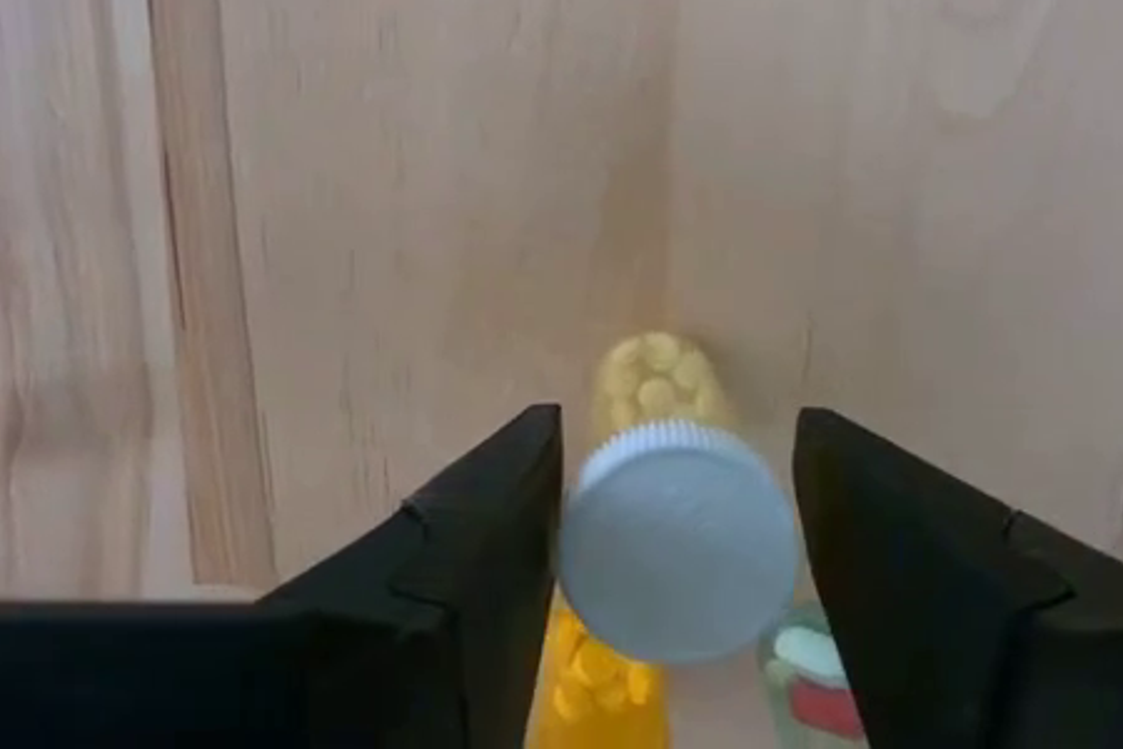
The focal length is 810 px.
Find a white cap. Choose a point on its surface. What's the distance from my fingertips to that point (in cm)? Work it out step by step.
Where the fingertips would meet: pixel (693, 447), depth ≈ 11.0 cm
White cap: pixel (677, 533), depth ≈ 8.9 cm
Forward = object depth - fingertip depth = 8.9 - 11.0 = -2.1 cm
Right of the fingertips ≈ -0.4 cm
Down from the fingertips ≈ 0.6 cm
Total distance = √(forward² + right² + down²) = √((-2.1)² + (-0.4)² + 0.6²) = 2.2 cm
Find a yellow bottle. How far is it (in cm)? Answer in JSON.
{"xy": [600, 700], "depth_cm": 12.2}
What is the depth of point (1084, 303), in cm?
14.3
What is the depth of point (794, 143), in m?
0.137
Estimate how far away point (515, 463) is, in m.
0.086
